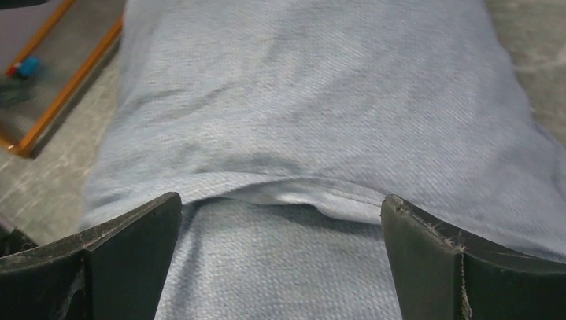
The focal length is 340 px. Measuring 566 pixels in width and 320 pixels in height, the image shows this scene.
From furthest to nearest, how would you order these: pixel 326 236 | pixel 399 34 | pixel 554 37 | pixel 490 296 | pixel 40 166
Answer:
1. pixel 40 166
2. pixel 554 37
3. pixel 399 34
4. pixel 326 236
5. pixel 490 296

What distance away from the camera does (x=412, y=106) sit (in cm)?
19.1

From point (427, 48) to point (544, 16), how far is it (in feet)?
1.06

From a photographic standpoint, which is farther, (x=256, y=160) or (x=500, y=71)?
(x=500, y=71)

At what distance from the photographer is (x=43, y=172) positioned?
563 millimetres

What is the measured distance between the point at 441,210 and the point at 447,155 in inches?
1.24

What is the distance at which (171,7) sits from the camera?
254 mm

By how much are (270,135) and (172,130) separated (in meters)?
0.07

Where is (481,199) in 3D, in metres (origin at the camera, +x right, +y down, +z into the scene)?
(0.104, 0.021, 0.175)

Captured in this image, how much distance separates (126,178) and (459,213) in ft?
0.63

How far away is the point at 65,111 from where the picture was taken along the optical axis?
594mm

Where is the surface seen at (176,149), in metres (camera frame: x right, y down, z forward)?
(-0.065, -0.006, 0.211)

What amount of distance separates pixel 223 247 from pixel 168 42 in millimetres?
148

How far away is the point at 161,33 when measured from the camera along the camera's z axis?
0.810ft

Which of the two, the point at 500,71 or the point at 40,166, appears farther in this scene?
the point at 40,166

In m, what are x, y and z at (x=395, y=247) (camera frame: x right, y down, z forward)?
(0.042, 0.033, 0.126)

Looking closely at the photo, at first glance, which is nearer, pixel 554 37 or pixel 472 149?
pixel 472 149

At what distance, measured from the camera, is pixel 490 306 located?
0.07 meters

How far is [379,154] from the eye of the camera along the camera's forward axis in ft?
0.59

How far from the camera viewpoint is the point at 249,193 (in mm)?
183

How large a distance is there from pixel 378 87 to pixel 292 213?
0.09 metres

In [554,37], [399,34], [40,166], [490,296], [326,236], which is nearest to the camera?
[490,296]

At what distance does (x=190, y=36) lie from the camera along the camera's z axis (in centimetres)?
23.6
